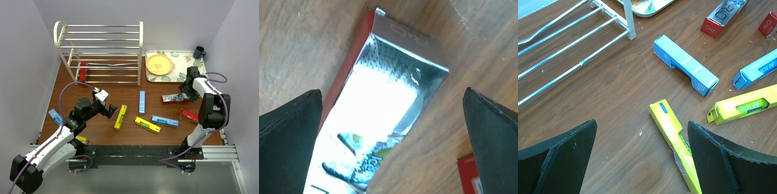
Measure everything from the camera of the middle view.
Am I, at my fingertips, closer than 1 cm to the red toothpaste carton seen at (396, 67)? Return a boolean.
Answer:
False
